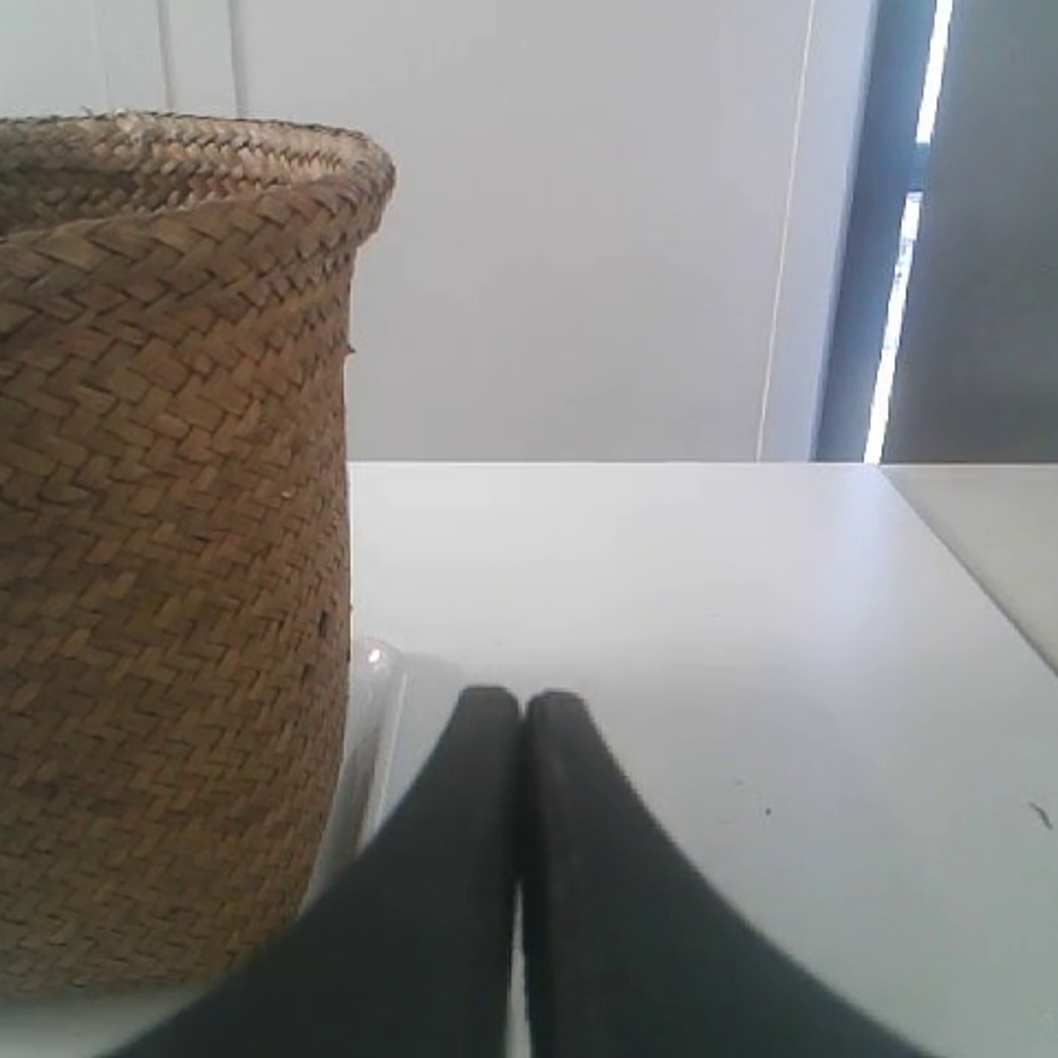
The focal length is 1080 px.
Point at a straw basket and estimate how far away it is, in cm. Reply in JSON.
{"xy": [76, 552], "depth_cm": 25.0}
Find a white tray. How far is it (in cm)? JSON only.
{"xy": [378, 715], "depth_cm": 47.3}
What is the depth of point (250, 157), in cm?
38.7
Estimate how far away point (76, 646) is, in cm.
25.9
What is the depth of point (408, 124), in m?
1.018
